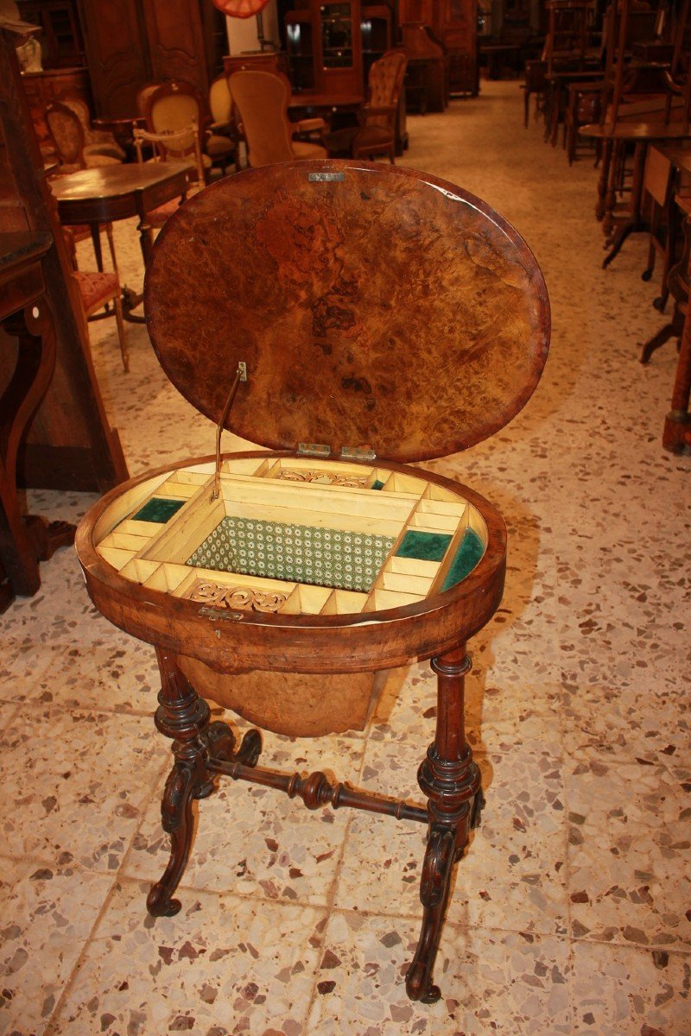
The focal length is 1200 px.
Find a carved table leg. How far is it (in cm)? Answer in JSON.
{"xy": [446, 817], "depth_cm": 175.9}
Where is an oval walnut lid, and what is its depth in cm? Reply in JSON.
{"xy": [347, 310], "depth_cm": 172.1}
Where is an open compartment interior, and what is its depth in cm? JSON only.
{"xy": [292, 538], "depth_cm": 184.4}
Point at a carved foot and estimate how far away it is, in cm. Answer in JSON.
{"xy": [432, 912], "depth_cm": 177.3}
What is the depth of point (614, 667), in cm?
239.4
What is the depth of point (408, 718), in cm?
231.1
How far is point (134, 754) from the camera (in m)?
2.251
